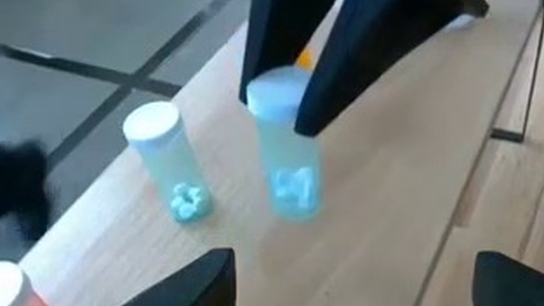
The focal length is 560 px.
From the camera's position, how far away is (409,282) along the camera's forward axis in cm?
24.0

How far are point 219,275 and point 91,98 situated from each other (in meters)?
2.16

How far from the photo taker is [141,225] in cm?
29.8

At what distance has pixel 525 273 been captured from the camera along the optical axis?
90mm

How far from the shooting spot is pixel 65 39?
2513 mm

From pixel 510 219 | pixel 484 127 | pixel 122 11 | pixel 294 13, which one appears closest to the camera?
pixel 294 13

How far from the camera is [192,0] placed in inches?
99.85

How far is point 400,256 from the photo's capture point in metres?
0.25

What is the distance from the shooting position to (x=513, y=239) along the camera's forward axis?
413 millimetres

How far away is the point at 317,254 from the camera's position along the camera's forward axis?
262 millimetres

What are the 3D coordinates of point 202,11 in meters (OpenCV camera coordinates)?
(-0.289, -0.597, 2.443)

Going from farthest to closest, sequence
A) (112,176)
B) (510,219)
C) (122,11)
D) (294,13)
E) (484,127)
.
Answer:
(122,11), (510,219), (112,176), (484,127), (294,13)

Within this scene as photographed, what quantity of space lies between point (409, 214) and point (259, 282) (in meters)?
0.08

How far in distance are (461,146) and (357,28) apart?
111 mm

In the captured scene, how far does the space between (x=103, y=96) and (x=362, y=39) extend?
203.6cm

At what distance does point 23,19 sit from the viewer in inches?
107.41

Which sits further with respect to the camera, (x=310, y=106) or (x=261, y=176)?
(x=261, y=176)

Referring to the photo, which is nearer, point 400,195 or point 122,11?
point 400,195

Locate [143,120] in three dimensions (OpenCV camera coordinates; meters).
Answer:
(-0.058, -0.014, 0.262)

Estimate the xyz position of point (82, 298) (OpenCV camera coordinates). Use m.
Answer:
(-0.090, 0.069, 0.271)

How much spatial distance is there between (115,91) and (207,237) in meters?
1.96

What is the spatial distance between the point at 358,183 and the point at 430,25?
0.10 m

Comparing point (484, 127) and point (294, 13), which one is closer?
point (294, 13)
